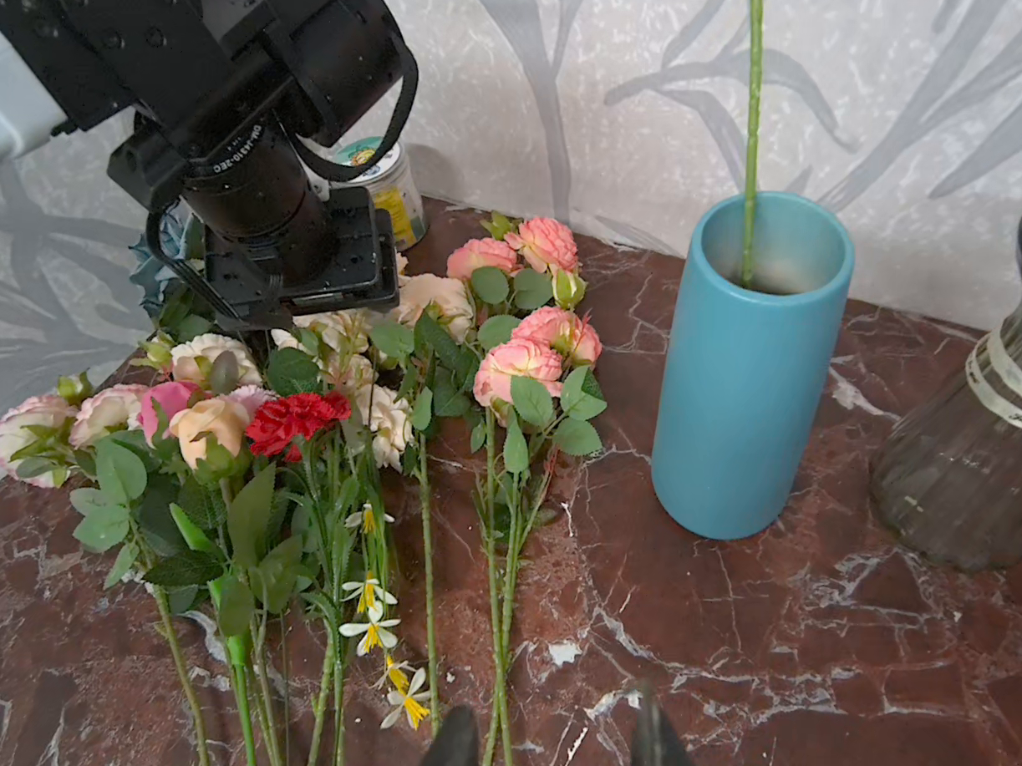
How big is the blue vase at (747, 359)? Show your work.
Actual span ≈ 21.4 cm
Edges: (707, 536), (786, 193)
Apparent span = √((786 − 707)² + (536 − 193)²) = 352 px
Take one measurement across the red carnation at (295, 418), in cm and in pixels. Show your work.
Actual span ≈ 6.5 cm
Edges: (258, 453), (321, 396)
Apparent span = √((321 − 258)² + (453 − 396)²) = 85 px
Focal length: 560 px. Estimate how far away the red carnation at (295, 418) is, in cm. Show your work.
Depth = focal length × actual span ÷ apparent span = 560 × 6.5 ÷ 85 = 42.8 cm
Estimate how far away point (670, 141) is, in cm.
51.7
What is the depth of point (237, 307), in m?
0.350
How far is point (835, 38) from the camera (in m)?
0.404
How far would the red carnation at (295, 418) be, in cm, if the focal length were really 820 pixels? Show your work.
Depth = focal length × actual span ÷ apparent span = 820 × 6.5 ÷ 85 = 62.7 cm
